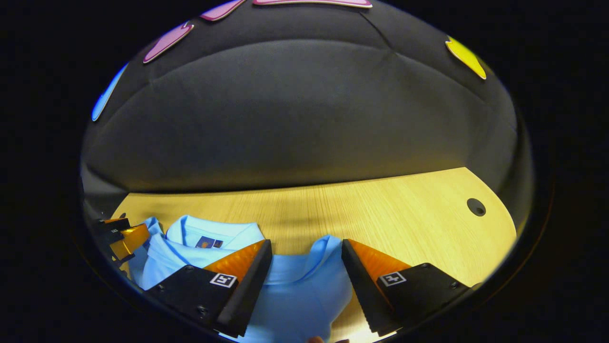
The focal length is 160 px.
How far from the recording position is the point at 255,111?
0.14m

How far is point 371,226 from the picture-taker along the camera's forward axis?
174mm

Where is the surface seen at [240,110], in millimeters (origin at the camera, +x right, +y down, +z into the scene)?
(-68, -77, 136)

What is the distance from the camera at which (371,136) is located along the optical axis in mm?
175

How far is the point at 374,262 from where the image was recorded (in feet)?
0.28

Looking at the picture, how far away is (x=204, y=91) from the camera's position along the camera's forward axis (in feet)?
0.36

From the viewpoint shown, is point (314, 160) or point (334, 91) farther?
point (314, 160)

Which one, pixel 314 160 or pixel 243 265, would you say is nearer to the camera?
pixel 243 265

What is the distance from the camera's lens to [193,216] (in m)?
0.20

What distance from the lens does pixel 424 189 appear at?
20.9 centimetres

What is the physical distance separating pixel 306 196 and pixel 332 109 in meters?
0.15

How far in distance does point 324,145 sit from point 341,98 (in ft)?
0.23

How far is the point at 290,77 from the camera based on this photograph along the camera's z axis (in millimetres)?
115

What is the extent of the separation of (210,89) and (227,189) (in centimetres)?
19.5

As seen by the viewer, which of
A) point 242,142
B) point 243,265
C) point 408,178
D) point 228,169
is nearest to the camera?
point 243,265

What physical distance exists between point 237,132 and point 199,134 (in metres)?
0.05

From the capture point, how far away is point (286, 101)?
0.443 feet

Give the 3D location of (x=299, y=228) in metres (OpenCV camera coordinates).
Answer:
(-0.006, 0.076, 0.185)

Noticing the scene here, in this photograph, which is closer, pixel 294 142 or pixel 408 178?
pixel 294 142

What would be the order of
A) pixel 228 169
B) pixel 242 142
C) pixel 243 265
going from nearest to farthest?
pixel 243 265 → pixel 242 142 → pixel 228 169

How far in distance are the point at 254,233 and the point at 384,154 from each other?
21.7 cm

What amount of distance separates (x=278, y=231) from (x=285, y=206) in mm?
49

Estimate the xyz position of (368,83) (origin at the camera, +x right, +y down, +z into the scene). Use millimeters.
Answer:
(65, -107, 120)
